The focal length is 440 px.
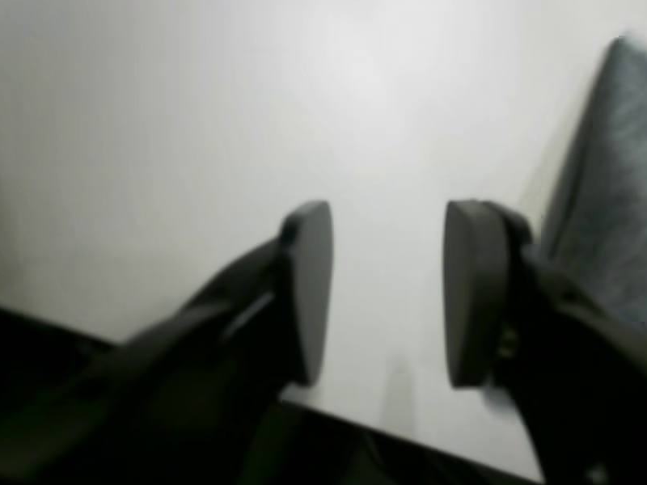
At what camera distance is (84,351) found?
16.1 centimetres

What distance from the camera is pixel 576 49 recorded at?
0.196m

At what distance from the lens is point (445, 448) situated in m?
0.188

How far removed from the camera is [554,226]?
196 mm

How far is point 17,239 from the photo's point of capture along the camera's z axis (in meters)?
0.157

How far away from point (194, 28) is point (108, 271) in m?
0.090

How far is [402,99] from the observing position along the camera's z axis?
0.593 ft

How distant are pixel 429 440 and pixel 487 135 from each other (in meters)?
0.138

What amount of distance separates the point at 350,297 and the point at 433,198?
0.180 feet

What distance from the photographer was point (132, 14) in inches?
6.43

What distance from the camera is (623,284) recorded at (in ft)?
0.548

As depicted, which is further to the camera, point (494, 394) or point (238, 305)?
point (494, 394)

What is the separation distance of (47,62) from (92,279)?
2.82 inches

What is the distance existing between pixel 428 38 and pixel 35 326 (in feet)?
0.589

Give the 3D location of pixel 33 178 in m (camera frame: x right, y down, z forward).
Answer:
(-0.092, -0.020, 0.158)

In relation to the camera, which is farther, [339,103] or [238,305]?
[339,103]

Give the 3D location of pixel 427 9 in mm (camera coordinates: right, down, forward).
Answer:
(44, -98, 183)

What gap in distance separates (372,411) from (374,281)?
0.054 metres

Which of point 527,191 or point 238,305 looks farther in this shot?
point 527,191

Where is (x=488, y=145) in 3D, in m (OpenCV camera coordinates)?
(0.074, -0.044, 0.188)

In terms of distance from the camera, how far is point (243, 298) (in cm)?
8.8
